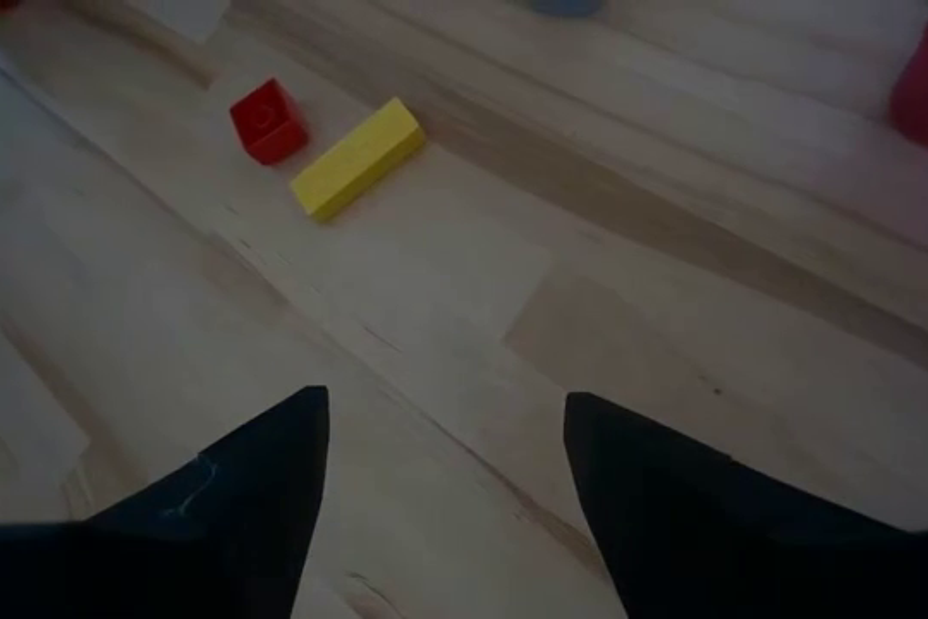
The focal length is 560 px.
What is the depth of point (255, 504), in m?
0.068
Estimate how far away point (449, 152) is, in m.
0.282
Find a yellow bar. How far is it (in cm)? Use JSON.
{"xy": [385, 138], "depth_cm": 28.0}
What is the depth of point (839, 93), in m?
0.226
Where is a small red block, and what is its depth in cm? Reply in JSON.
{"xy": [267, 119], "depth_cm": 30.2}
